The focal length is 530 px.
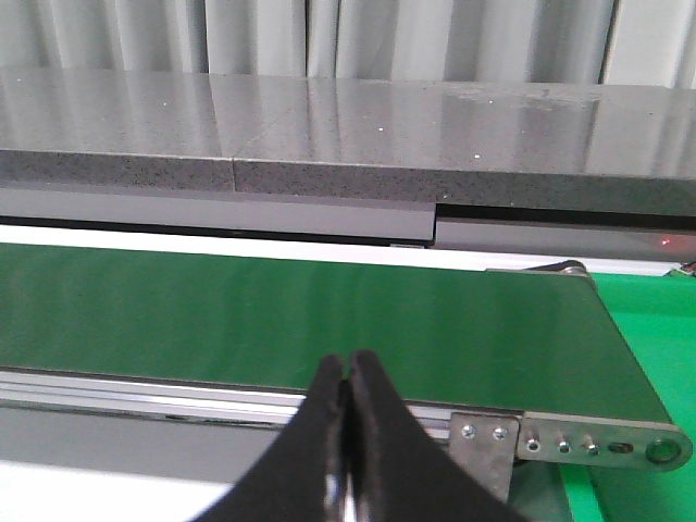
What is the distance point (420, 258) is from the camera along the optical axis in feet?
1.901

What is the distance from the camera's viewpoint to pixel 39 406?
316 mm

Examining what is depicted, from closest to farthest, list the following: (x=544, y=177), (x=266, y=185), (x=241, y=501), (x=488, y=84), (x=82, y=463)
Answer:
(x=241, y=501), (x=82, y=463), (x=544, y=177), (x=266, y=185), (x=488, y=84)

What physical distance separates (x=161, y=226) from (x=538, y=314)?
1.477 feet

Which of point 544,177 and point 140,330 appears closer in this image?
point 140,330

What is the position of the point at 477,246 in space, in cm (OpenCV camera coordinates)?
(14.9, -0.2, 59.9)

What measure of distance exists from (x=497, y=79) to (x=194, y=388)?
3.227 ft

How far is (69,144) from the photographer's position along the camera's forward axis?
617mm

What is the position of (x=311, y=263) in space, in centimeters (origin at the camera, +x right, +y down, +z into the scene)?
(-2.5, 1.2, 41.2)

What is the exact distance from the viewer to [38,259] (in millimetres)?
417

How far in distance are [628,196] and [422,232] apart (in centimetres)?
20.6

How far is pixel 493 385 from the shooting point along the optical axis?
11.37 inches

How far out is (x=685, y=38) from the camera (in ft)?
3.324

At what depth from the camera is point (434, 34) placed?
1.056m

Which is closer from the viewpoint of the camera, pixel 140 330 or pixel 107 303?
pixel 140 330

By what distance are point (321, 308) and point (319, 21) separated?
862 mm

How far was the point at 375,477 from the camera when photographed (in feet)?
0.229

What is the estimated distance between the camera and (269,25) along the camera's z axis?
3.550ft

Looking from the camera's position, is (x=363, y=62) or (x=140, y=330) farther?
(x=363, y=62)

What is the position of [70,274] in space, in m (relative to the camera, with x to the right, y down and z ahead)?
(-0.201, 0.019, 0.396)

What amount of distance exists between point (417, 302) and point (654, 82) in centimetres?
95.7

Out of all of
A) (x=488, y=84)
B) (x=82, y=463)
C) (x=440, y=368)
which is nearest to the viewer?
(x=440, y=368)

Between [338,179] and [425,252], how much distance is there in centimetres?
12.5
